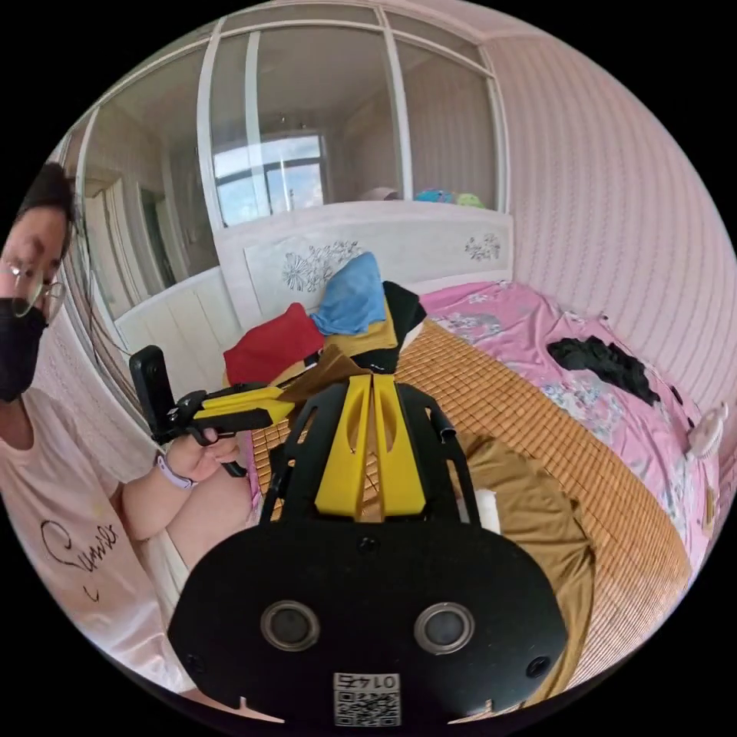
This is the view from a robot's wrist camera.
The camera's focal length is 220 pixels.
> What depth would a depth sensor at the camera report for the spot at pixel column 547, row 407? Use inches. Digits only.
23.2
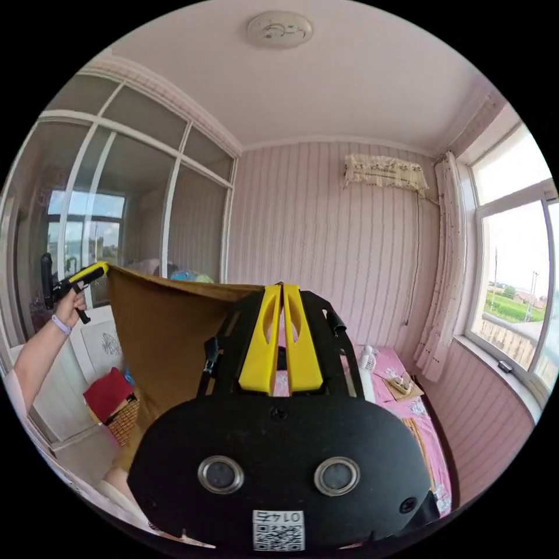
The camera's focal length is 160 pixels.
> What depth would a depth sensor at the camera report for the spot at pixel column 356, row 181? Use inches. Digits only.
54.9
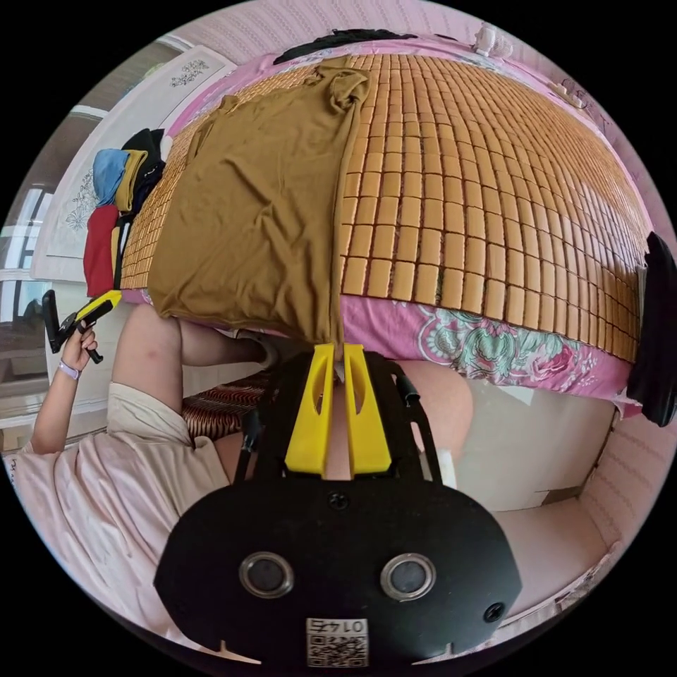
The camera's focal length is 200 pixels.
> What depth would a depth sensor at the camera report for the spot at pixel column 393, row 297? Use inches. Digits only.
7.7
